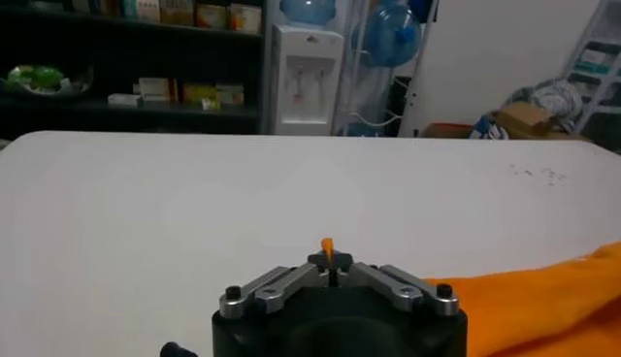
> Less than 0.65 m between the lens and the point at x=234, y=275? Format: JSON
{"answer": true}
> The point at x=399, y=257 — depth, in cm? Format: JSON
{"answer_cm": 35.4}
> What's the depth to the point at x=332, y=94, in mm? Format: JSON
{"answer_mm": 1573}
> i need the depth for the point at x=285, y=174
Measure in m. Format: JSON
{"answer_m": 0.482}
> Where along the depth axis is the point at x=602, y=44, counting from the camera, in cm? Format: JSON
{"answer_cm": 200.4}
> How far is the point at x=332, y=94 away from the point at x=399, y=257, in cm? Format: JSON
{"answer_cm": 132.5}
